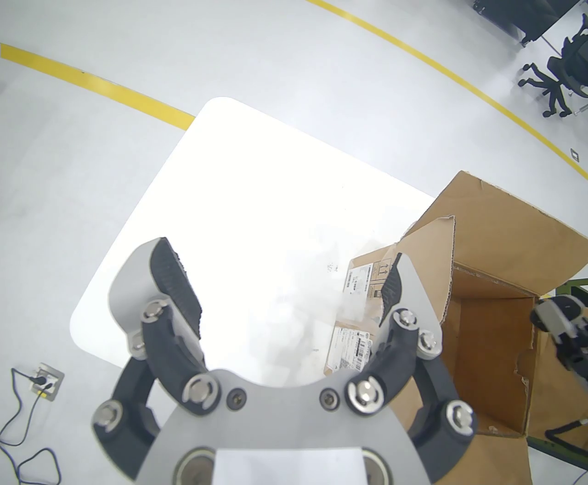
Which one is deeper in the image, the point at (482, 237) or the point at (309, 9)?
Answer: The point at (309, 9).
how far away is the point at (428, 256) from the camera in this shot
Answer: 9.1 in.
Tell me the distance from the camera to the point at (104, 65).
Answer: 43.7 in.
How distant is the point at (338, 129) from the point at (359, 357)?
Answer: 52.4 in.
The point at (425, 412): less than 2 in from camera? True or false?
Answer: False.
